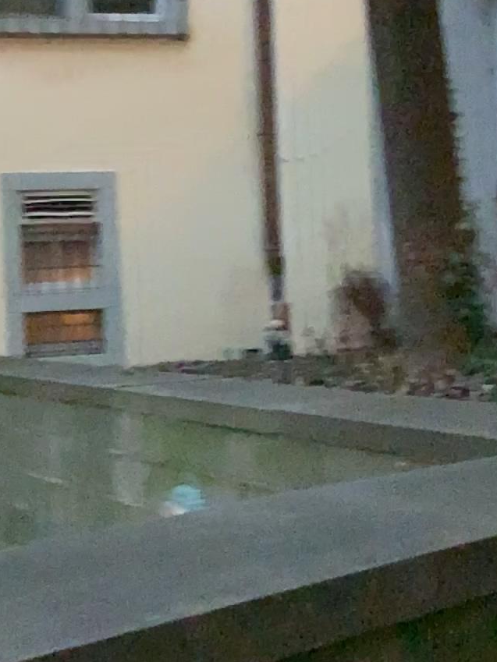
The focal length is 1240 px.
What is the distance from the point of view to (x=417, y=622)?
66.3 inches

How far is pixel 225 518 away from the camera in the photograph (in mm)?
1879

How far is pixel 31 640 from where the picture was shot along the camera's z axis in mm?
1278

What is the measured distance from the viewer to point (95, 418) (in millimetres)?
4319

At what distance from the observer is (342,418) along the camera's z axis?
10.6ft

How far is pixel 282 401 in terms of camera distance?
3538 millimetres
